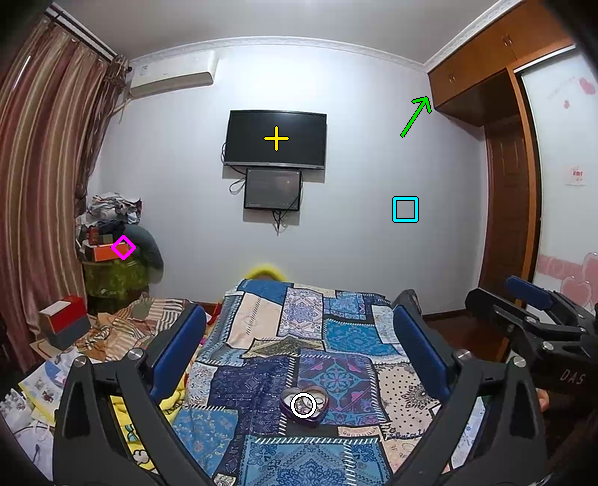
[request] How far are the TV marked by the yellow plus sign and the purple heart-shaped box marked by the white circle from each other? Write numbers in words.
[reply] one hundred fifty-eight centimetres
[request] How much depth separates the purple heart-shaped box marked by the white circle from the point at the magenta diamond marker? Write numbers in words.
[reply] eighty-six centimetres
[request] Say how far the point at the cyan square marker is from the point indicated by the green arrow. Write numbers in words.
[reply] one hundred fourteen centimetres
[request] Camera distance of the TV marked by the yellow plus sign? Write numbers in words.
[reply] one hundred fifty-two centimetres
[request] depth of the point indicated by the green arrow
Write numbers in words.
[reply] one hundred sixty-one centimetres
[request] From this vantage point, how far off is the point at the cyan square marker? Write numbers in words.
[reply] one hundred seventy-two centimetres
